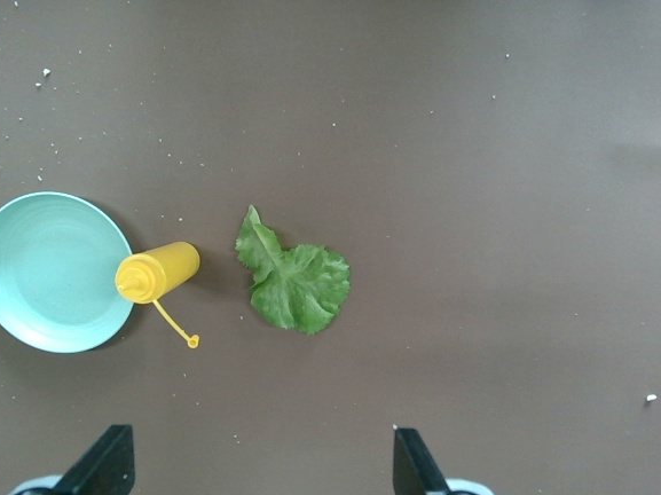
Operator: In this frame rotated by 180 degrees, is the green lettuce leaf to the right or left of the yellow squeeze bottle located at (150, 274)?
Robot: left
Operator: If every pixel's x is replaced by image width minus x, does the green lettuce leaf then sit to the right or left of the yellow squeeze bottle located at (150, 274)?
Robot: left
